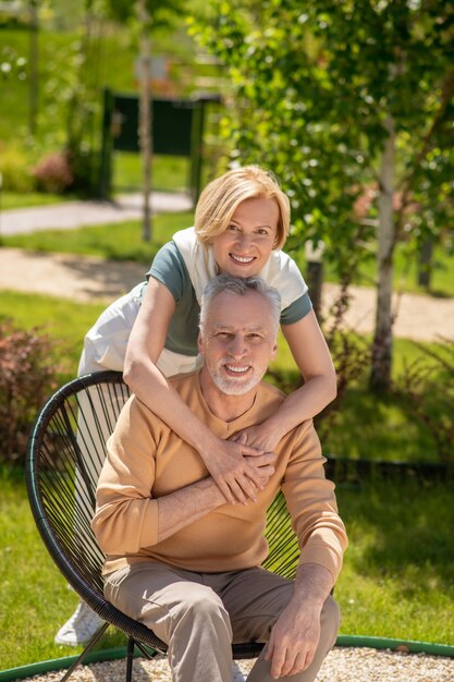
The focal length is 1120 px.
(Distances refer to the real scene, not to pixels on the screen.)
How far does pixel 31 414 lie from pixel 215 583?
2.57 m

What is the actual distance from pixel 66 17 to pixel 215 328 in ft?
76.0

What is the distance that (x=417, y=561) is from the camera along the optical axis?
440 centimetres

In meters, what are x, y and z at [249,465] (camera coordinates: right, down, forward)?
(0.06, 0.31, 2.78)

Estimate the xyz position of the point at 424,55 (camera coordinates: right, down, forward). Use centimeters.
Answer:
(101, -147, 578)

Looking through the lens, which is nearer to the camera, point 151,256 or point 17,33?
point 151,256

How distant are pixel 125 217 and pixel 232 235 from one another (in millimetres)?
10513

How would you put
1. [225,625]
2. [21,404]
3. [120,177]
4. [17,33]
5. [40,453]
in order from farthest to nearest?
[17,33]
[120,177]
[21,404]
[40,453]
[225,625]

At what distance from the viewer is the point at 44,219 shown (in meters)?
12.5

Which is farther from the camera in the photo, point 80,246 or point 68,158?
point 68,158

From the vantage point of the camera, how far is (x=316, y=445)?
2.95 m

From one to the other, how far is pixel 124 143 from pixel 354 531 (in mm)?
10941

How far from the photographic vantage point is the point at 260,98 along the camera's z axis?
6.10 m

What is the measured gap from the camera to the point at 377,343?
6.21 m

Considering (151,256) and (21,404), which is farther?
(151,256)

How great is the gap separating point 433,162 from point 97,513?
4.17 metres

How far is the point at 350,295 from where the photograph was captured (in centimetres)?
532

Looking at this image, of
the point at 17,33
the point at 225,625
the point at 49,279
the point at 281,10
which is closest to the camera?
the point at 225,625

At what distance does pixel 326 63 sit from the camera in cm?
675

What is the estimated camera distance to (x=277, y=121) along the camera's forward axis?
6.17 metres

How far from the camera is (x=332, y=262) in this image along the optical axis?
19.9 feet

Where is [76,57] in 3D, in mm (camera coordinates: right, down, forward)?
(-2059, -3886, 15391)

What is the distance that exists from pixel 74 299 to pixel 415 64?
3.80m
